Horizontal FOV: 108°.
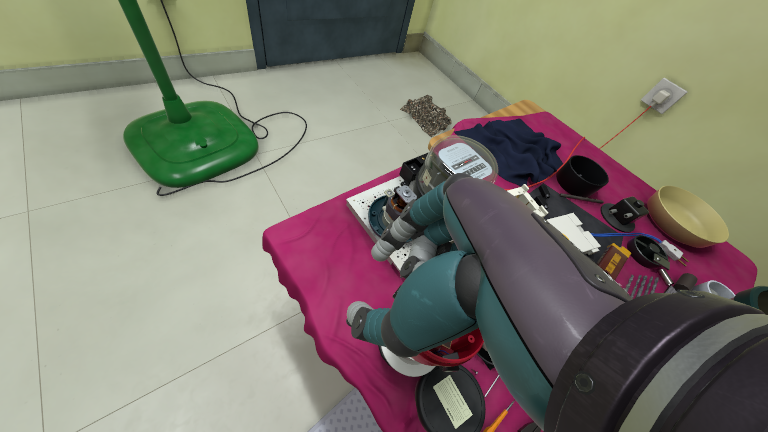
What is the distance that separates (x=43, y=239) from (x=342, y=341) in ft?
2.933

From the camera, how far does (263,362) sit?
0.679 meters

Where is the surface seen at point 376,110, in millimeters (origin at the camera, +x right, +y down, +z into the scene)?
(-35, -497, 1335)

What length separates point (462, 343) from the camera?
0.302 meters

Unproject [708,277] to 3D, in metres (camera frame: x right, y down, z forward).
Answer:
(0.696, 0.132, 0.608)

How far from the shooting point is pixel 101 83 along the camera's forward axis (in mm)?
1050

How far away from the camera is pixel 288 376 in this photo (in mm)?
674

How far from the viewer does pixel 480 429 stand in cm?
36.3

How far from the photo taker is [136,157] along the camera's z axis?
0.891 m

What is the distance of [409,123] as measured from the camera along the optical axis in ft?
4.366

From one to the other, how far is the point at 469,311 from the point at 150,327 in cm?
85.3

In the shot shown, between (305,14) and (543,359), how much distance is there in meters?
1.556

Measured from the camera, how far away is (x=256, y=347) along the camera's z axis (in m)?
0.694

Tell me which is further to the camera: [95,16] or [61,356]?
[95,16]

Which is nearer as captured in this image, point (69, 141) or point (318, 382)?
point (318, 382)

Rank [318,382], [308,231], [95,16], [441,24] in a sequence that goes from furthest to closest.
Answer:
[441,24]
[95,16]
[318,382]
[308,231]

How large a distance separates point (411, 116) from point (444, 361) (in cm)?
126.2

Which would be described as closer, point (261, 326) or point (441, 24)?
point (261, 326)

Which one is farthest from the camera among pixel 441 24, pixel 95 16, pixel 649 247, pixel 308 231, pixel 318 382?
pixel 441 24

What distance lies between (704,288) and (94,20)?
70.33 inches

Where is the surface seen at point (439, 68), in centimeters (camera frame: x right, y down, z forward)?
(33.0, -87.6, 168.4)

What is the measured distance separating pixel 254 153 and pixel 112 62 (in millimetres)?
611

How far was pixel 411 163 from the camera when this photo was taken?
579mm
